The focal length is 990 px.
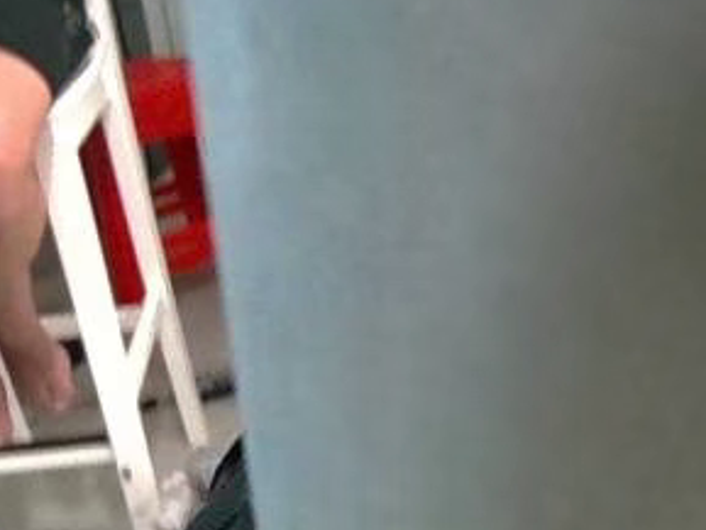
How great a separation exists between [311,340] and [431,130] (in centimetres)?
1.5

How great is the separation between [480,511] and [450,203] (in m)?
0.02

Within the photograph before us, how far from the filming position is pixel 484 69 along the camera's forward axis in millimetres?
43

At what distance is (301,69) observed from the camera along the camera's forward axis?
0.159 ft

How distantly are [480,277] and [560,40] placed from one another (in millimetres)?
12

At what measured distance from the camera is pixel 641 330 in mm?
46

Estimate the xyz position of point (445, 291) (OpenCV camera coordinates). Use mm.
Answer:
(4, 1, 48)

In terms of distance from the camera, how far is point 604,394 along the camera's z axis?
0.157ft

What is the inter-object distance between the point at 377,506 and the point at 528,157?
0.074 feet

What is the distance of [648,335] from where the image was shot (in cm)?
4.6

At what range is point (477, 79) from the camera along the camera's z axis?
0.04 meters

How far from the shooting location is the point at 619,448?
0.05 meters

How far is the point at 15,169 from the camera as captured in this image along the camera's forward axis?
3.004 feet

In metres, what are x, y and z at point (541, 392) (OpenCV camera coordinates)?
(0.009, 0.006, 0.048)

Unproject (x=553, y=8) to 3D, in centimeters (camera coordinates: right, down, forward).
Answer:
(0.8, -1.1, 4.1)

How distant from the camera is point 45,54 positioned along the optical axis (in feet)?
3.26
